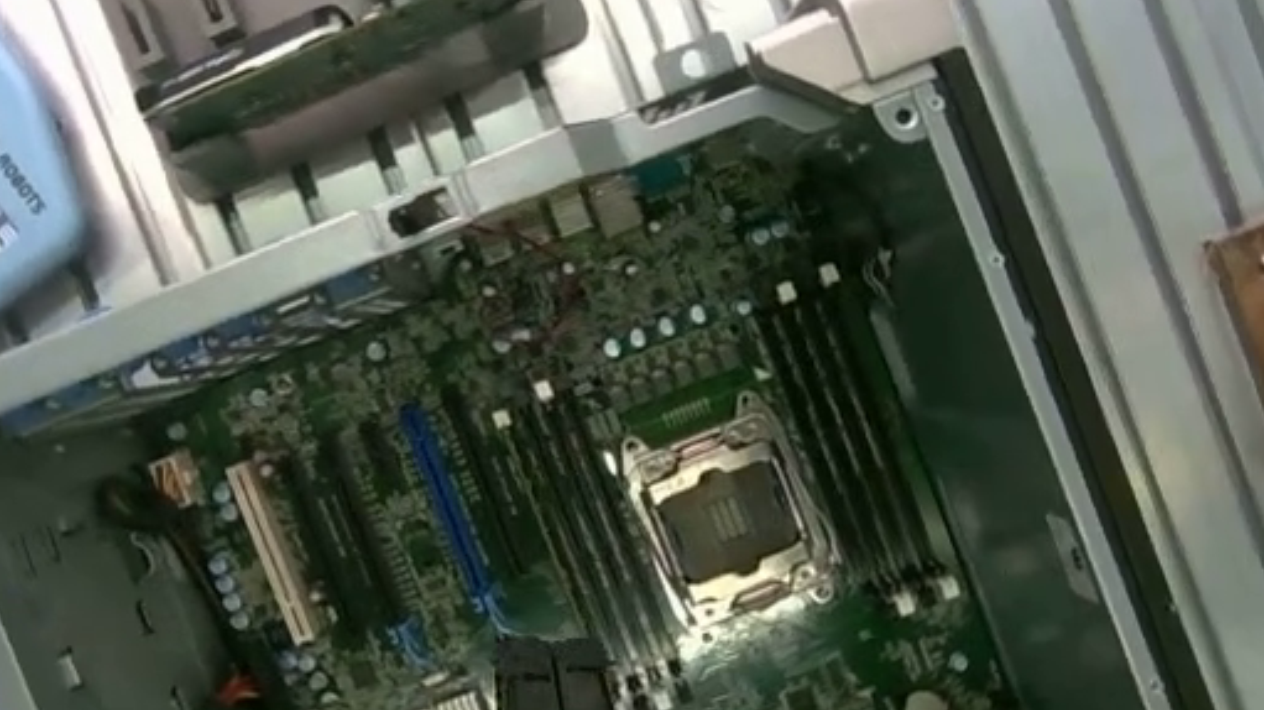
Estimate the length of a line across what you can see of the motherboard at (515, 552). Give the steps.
Physical span ~ 32.5 cm
Endpoints: (228, 625), (916, 451)
Span in the image = sqrt((916 - 228)**2 + (625 - 451)**2) = 710 px
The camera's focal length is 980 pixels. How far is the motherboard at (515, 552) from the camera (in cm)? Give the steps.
Distance = focal length * physical span / span in the image = 980 * 32.5 / 710 = 44.9 cm
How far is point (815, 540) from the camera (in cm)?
44.3
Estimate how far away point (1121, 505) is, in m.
0.29
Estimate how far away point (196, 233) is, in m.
0.47
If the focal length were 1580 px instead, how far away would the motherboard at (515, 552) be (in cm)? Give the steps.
Distance = focal length * physical span / span in the image = 1580 * 32.5 / 710 = 72.3 cm
